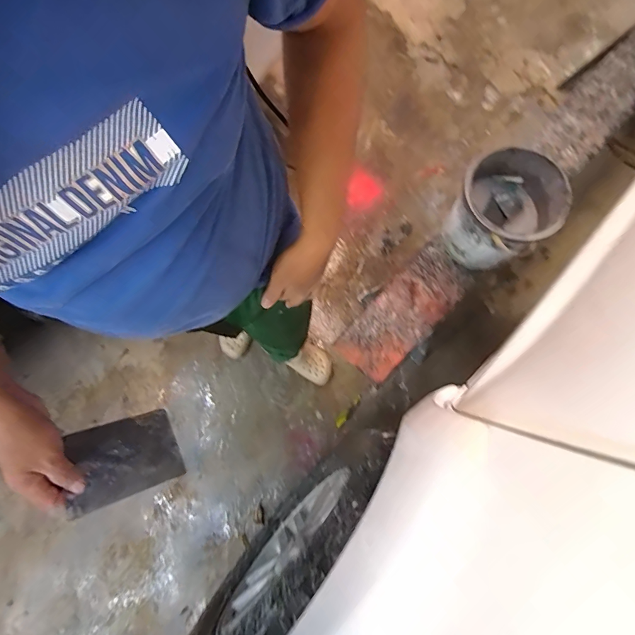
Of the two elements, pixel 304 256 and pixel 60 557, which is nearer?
pixel 304 256

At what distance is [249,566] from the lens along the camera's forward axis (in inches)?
43.46

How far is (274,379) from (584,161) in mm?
1224

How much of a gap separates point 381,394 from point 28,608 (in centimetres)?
137.8

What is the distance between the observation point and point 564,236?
1.51m

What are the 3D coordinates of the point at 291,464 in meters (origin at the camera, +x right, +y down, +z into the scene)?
(-0.090, 0.520, 1.341)

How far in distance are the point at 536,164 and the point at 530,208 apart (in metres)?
0.14

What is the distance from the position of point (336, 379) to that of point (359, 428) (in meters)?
0.19

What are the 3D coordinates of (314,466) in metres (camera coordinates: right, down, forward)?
(-0.010, 0.526, 1.339)

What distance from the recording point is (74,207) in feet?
0.77

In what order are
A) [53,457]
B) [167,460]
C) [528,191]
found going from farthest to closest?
[528,191] > [167,460] > [53,457]

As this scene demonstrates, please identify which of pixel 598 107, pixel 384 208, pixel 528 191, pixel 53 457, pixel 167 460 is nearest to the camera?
pixel 53 457

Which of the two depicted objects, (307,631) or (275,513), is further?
(275,513)

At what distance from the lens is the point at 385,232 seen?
1.55m

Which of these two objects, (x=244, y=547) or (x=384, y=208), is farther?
(x=384, y=208)

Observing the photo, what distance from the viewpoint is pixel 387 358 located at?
1.01 m

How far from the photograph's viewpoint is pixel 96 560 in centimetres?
129.5

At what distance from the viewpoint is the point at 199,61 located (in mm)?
202

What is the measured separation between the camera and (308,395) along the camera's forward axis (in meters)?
1.39

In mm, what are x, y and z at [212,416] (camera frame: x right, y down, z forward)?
(-382, 359, 1382)

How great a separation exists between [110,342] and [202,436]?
1.672ft

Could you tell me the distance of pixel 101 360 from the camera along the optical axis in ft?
4.56

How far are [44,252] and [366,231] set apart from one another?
4.572 feet
